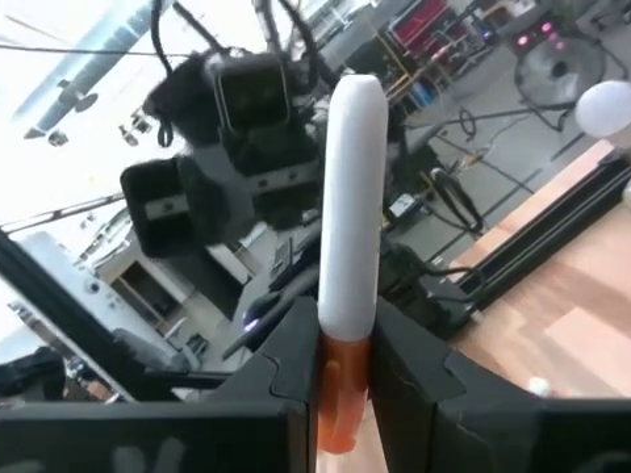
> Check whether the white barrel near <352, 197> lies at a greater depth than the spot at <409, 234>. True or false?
False.
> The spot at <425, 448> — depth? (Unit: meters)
0.066 m from the camera.
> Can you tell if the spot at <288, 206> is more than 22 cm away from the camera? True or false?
True.
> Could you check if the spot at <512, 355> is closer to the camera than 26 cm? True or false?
False.
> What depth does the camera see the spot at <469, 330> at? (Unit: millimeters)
Roughly 550 mm.
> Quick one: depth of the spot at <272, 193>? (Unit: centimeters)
Around 28.4 cm.
